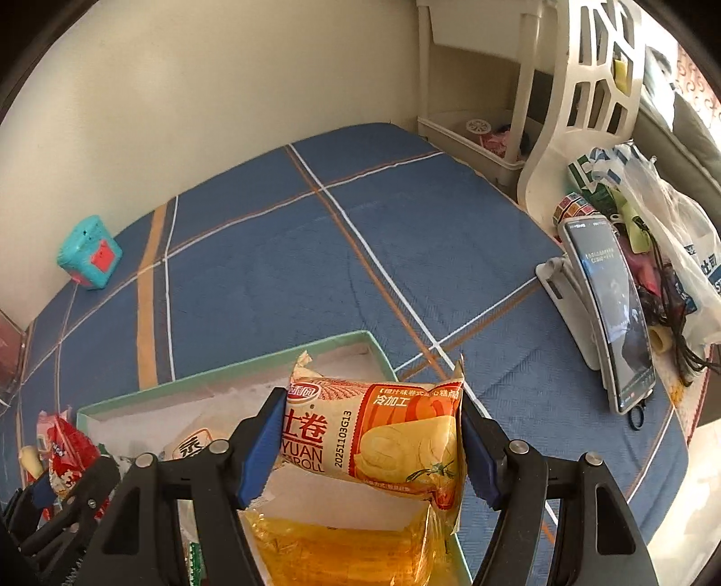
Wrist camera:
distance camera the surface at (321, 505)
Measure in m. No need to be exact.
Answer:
around 0.14 m
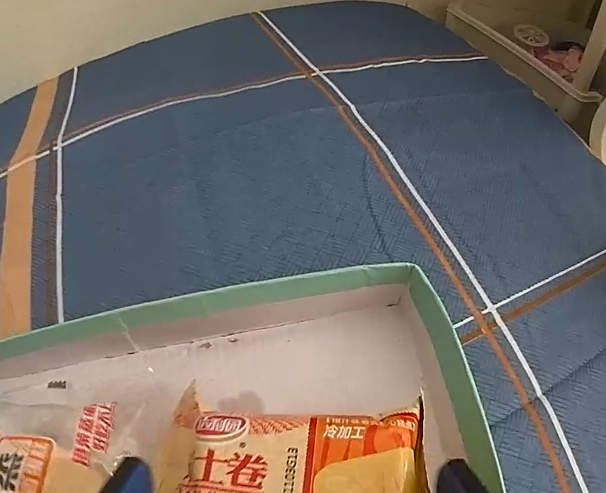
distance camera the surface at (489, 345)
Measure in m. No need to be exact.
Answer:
around 0.17 m
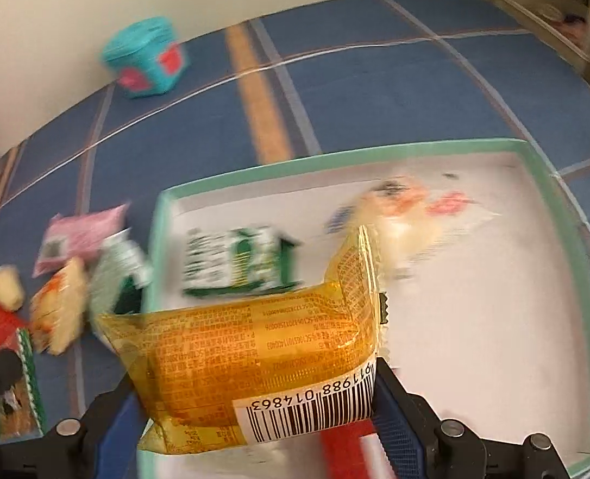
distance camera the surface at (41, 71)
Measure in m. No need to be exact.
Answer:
around 0.36 m
